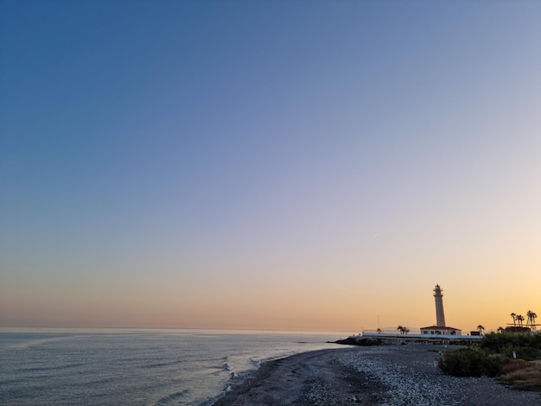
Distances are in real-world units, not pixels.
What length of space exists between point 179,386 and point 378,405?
20355 millimetres

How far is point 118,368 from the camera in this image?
44906 millimetres

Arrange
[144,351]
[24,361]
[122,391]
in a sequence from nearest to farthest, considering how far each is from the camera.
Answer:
1. [122,391]
2. [24,361]
3. [144,351]

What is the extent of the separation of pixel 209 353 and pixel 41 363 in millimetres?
30150

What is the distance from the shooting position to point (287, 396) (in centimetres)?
2544

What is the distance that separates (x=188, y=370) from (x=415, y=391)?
3112 cm

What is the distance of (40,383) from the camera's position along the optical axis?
33812 millimetres

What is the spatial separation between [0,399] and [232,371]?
2360 centimetres

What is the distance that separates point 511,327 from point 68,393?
8059 cm

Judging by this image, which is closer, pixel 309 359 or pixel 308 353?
pixel 309 359

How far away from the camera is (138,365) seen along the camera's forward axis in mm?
48094

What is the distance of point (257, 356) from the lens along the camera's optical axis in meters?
66.6

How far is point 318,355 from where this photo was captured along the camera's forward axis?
6153cm

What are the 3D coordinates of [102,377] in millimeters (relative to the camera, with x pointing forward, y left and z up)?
(37969, 16984, -17595)

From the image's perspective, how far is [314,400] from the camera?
2252 cm

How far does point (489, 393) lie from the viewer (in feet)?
63.9

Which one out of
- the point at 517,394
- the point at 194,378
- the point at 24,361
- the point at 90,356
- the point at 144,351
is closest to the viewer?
the point at 517,394

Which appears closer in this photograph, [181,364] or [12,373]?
[12,373]

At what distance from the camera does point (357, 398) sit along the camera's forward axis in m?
21.4

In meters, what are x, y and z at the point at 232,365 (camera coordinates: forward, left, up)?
(50.38, 5.16, -21.84)

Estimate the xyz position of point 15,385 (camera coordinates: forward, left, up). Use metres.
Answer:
(32.16, 21.85, -15.64)

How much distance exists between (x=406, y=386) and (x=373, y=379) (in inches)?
211

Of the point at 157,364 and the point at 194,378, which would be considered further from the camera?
the point at 157,364
